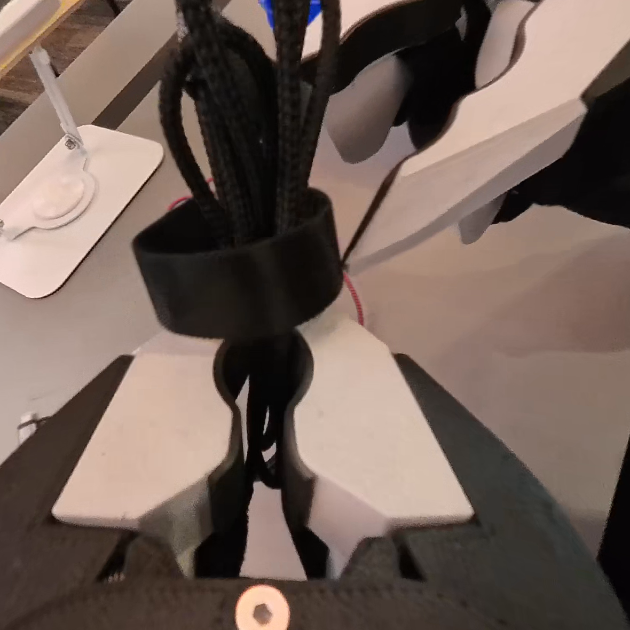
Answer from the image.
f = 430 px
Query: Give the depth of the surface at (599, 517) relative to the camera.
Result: 27.1 cm.
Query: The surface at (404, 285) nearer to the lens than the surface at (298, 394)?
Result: No.
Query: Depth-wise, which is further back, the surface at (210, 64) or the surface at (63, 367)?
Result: The surface at (63, 367).
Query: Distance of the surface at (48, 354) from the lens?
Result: 37.5 cm.
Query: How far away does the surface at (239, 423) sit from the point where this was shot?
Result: 7.7 cm.
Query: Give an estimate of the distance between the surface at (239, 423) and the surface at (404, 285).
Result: 29.8 cm.
